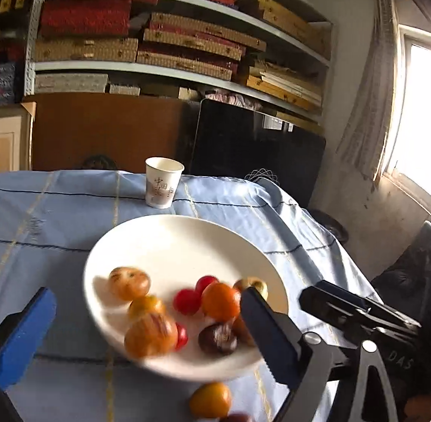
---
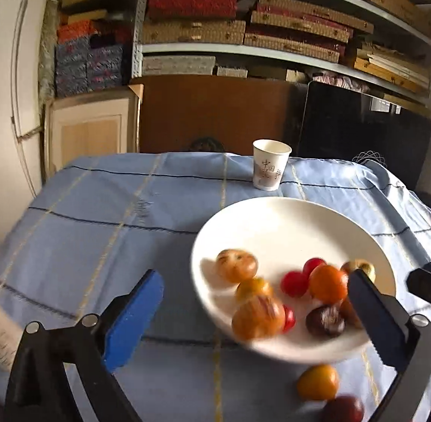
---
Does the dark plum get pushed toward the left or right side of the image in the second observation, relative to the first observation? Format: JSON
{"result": "right"}
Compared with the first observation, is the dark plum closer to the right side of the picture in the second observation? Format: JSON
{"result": "yes"}
